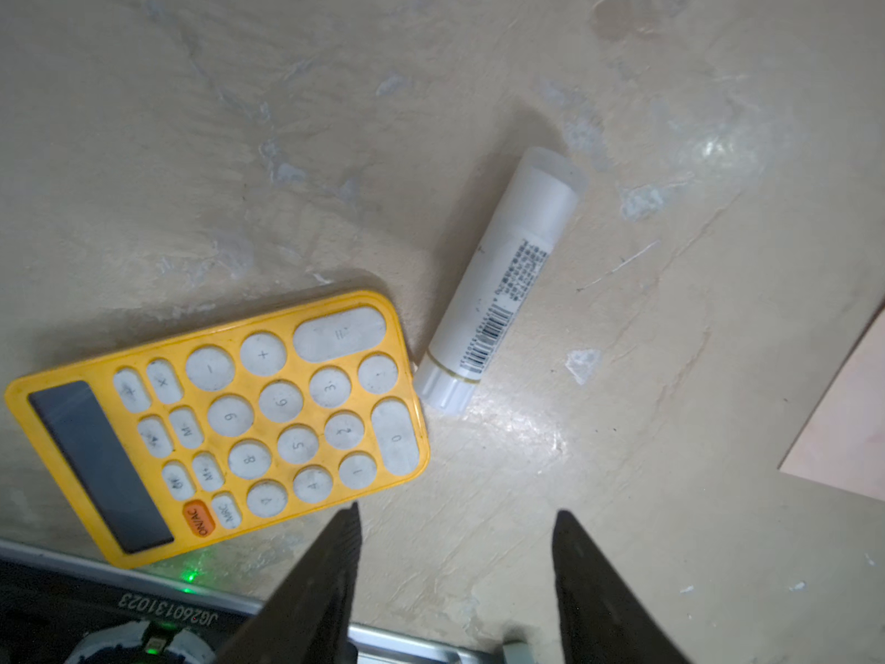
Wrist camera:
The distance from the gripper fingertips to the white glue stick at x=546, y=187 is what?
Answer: 10.2cm
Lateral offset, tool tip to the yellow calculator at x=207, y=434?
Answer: 9.4cm to the left
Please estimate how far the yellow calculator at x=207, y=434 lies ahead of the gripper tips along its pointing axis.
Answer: 5.1cm
